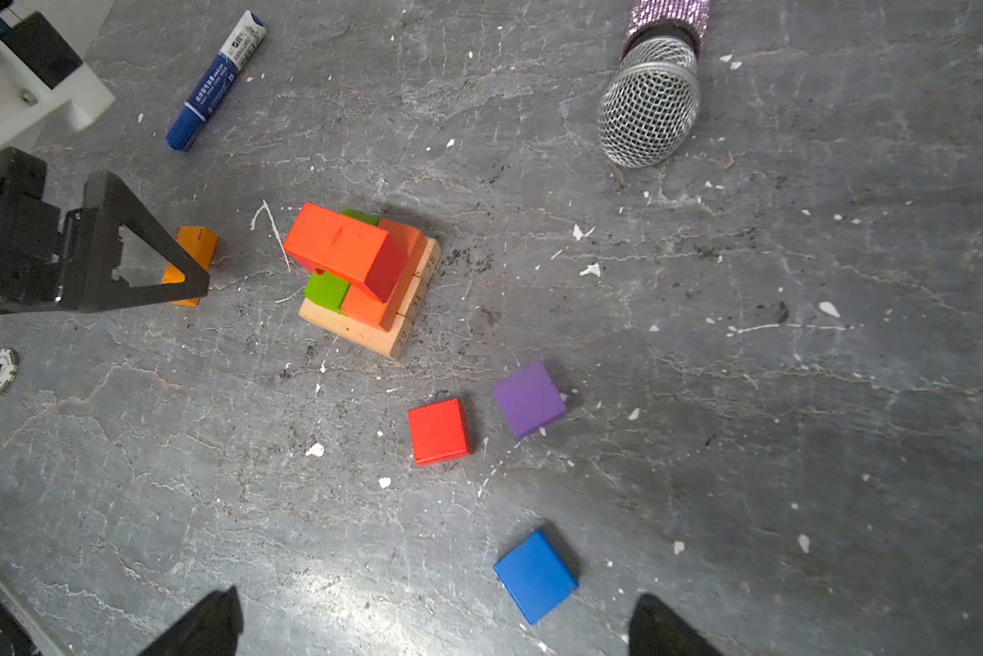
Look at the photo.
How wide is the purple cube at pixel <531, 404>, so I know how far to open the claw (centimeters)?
around 3.0 cm
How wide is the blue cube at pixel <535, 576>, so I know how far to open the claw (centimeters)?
around 2.9 cm
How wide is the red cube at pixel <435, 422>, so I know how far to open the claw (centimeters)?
around 3.2 cm
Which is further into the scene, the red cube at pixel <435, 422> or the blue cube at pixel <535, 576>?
the red cube
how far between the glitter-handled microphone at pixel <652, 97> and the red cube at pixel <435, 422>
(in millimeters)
around 191 mm
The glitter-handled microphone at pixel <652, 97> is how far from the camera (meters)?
around 0.209 m
